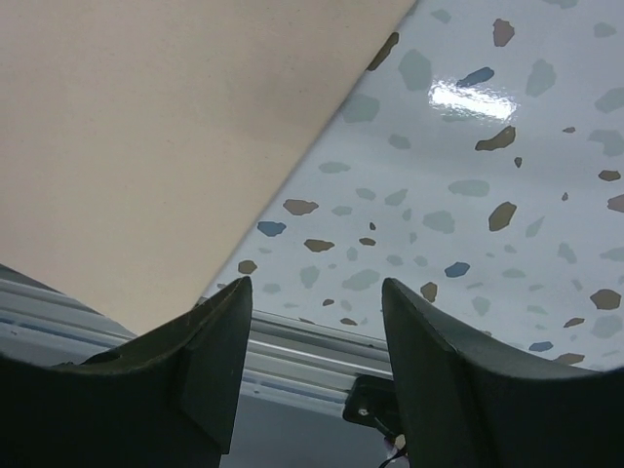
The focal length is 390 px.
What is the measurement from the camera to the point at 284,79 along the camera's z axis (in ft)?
0.61

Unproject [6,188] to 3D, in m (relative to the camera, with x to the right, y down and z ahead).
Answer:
(-0.212, -0.035, 0.256)

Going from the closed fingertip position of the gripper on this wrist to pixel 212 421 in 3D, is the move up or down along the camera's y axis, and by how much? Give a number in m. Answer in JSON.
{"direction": "down", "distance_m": 0.027}

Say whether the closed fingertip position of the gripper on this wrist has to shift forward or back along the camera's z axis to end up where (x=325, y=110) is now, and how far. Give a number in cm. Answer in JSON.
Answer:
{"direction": "forward", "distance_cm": 4.3}

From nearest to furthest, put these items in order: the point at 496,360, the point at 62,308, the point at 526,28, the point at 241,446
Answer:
the point at 496,360, the point at 526,28, the point at 62,308, the point at 241,446

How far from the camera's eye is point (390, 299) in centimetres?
13.1

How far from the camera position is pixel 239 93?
193 mm

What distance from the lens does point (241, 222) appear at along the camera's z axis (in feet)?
0.81

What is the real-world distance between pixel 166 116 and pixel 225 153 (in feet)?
0.12

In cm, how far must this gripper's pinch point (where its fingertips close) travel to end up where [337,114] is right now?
9.2

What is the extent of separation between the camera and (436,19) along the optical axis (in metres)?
0.16

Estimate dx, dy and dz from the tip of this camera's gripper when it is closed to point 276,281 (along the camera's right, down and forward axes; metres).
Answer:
(-0.030, 0.012, 0.126)

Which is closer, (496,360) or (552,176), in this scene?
(496,360)

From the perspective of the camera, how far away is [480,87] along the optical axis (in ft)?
0.57

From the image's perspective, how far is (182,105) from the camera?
0.660 ft

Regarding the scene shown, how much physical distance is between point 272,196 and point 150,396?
0.18m

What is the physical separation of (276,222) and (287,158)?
0.05 metres

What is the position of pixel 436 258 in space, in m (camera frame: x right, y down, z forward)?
(0.073, 0.012, 0.242)

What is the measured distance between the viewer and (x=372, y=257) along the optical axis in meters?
0.25

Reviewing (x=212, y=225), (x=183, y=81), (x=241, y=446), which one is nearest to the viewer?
(x=183, y=81)

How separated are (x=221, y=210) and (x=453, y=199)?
13.9cm

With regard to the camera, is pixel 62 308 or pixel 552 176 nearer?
pixel 552 176

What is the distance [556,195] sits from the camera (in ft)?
0.66

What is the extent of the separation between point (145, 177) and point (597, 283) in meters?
0.29

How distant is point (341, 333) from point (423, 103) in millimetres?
187

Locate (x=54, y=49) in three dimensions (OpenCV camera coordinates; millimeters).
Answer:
(-133, -96, 190)

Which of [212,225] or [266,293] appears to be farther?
[266,293]
